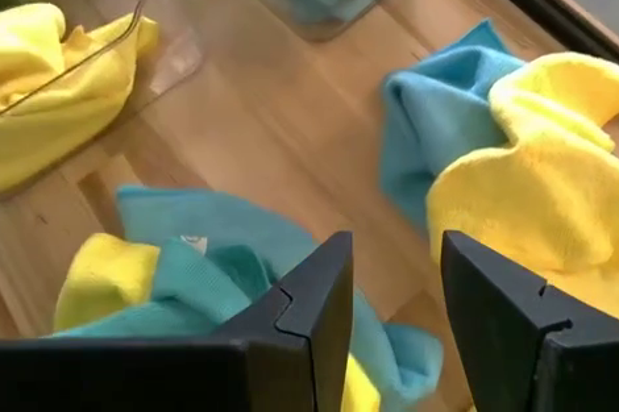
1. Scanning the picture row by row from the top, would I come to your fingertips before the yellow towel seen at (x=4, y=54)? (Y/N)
N
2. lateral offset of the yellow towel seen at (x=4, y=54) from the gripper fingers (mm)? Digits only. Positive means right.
-266
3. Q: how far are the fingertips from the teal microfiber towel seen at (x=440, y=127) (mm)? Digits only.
203
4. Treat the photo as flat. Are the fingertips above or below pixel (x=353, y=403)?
above
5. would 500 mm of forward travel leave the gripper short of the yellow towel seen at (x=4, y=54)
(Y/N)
N
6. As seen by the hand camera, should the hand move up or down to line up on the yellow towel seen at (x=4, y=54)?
up
